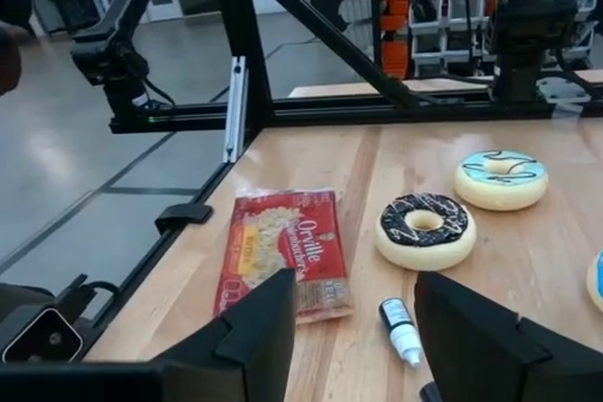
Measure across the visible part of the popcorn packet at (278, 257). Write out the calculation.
True size ≈ 10.4 cm
Edge pixels: (224, 258), (343, 256)
Size in pixels = √((343 - 224)² + (258 - 256)²) = 119 px
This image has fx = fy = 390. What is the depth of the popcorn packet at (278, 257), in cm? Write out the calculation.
Distance from the camera = focal length × true size / size in pixels = 390 × 10.4 / 119 = 34.1 cm
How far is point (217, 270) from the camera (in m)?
0.35
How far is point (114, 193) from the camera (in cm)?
223.8
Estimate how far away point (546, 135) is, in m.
0.46
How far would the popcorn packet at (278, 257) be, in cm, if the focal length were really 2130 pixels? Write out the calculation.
Distance from the camera = focal length × true size / size in pixels = 2130 × 10.4 / 119 = 186.2 cm
